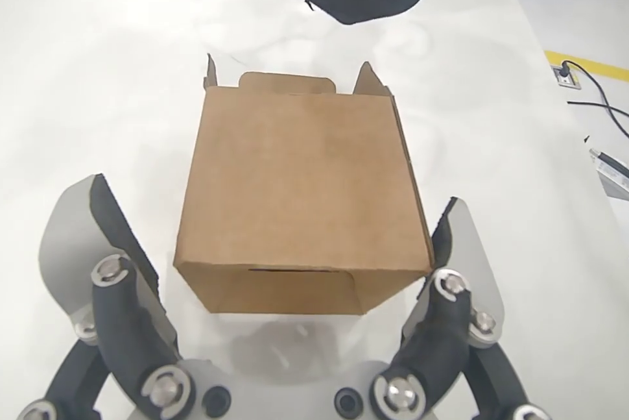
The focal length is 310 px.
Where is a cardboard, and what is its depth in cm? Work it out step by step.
Pixel: (302, 210)
Opposite edges: (187, 183), (417, 192)
Size in the image = √((417 − 187)² + (192 − 183)²) = 230 px
Actual size ≈ 7.6 cm
Distance = focal length × actual size / size in the image = 310 × 7.6 / 230 = 10.2 cm
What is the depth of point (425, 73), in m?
0.28
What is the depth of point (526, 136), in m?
0.25
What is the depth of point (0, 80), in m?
0.24
